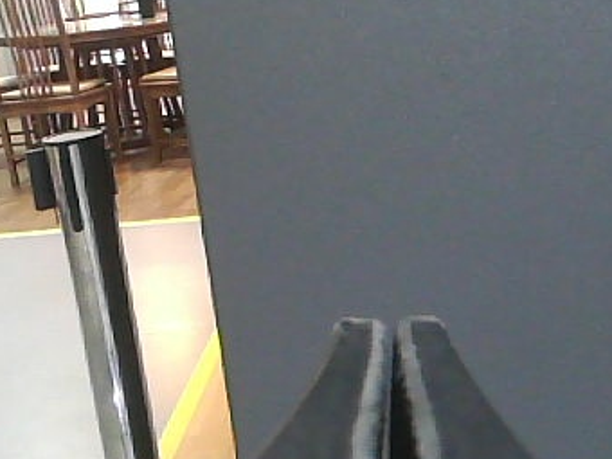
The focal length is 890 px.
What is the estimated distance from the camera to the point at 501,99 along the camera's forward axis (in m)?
0.458

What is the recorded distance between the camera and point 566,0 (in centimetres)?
43.7

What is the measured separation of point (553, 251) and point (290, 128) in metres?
0.158

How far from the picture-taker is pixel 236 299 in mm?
509

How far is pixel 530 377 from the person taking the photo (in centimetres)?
50.1

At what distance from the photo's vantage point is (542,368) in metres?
0.498

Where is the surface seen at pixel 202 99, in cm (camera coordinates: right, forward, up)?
(-5.5, 48.0, 6.9)

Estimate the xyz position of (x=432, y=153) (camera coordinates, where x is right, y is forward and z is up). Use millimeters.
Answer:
(68, 473, 40)

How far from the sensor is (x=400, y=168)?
478 mm

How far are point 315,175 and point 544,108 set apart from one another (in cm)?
12.9

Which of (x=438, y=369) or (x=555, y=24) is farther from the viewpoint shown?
(x=555, y=24)

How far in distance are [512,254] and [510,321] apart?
39 millimetres

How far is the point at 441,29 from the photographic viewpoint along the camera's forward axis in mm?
453

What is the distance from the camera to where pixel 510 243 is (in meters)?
0.481

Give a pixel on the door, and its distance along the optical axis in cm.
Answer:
[501, 65], 45.3 cm

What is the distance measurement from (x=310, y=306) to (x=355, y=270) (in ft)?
0.109

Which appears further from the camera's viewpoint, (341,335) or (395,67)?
(395,67)
